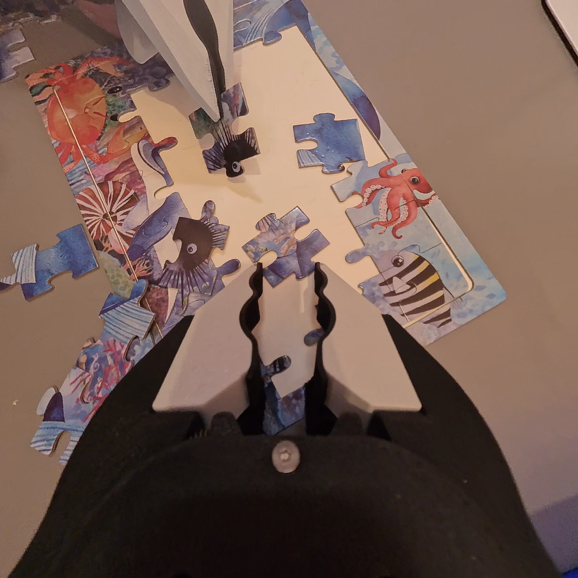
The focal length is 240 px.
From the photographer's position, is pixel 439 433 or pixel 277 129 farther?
pixel 277 129

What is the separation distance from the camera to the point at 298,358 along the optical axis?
0.480 ft

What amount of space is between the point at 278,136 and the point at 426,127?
10.7cm

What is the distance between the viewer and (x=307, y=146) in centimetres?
17.2

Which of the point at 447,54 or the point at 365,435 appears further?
the point at 447,54

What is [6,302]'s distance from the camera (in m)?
0.152

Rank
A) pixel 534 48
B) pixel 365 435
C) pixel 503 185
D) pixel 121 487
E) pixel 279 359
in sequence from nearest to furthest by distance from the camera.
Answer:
pixel 121 487
pixel 365 435
pixel 279 359
pixel 503 185
pixel 534 48

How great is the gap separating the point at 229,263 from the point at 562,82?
281 mm

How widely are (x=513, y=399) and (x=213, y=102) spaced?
24.1 cm

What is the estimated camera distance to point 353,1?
0.196 m

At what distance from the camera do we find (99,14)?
157 mm

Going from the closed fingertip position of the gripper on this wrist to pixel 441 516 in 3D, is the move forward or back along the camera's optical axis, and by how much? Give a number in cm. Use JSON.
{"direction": "back", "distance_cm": 11.0}

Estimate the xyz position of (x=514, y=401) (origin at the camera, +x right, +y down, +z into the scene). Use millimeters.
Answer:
(132, 66, 142)

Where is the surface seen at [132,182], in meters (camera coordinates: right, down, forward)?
(-0.108, -0.073, 0.167)

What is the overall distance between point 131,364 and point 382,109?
241 mm

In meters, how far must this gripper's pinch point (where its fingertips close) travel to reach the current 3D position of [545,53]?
0.260

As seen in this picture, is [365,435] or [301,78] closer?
[365,435]

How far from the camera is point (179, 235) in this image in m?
0.160

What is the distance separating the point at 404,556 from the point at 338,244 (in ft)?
0.464

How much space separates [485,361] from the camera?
14.6 centimetres

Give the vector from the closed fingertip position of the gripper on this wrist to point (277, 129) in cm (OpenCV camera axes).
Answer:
(-0.9, -10.0, 2.2)

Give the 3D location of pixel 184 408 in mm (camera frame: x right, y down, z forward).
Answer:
(-27, 30, 62)

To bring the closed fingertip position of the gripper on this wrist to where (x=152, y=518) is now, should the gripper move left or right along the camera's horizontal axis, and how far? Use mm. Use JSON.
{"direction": "left", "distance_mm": 24}

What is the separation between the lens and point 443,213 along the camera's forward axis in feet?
0.536

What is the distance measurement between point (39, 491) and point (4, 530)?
0.078ft

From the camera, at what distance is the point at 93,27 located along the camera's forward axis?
7.50 inches

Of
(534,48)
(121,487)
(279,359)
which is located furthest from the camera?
(534,48)
